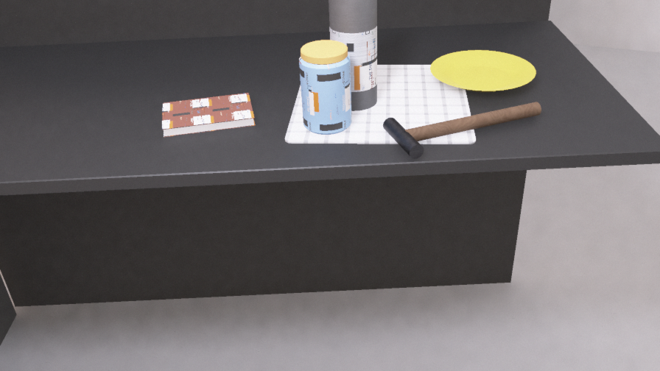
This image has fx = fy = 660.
How far does the camera sit from the book @ (207, 115)?

1.24 meters.

distance the plate @ (482, 71) and the book @ (207, 115)

Approximately 0.59 meters.

Say the depth of the plate @ (482, 71).

1.39 meters, roughly.

What distance is the hammer @ (454, 126) from the camera at?

Depth: 1.16 meters.

I'd like the distance from the camera to the point at (0, 355).

Maybe 2.01 meters.

For the log: distance between the jar @ (325, 87) and the point at (370, 51)?

Around 0.14 meters, point to point.

The jar @ (325, 87) vs the point at (293, 70): is the first one nearer the camera?

yes

